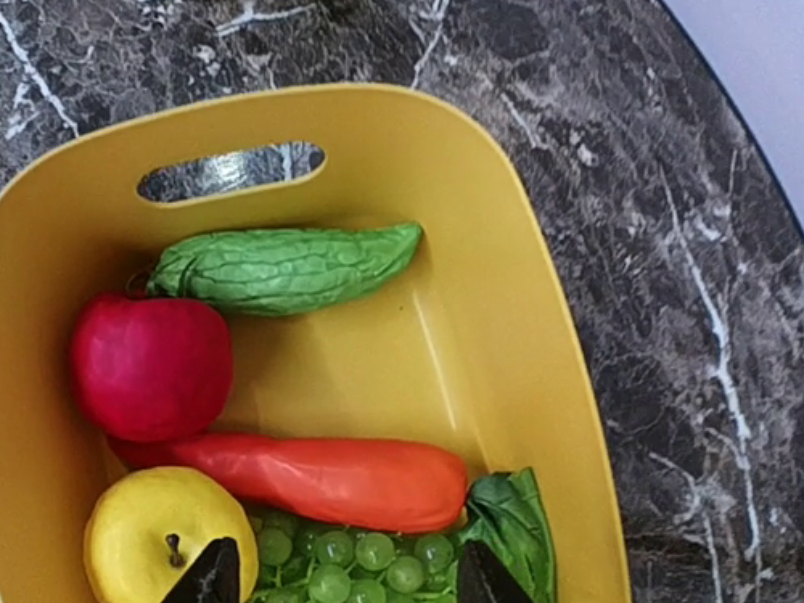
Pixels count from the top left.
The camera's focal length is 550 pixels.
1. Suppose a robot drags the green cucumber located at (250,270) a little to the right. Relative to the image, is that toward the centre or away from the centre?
toward the centre
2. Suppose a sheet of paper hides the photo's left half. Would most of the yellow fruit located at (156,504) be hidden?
yes
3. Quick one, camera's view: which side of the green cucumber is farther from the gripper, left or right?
left
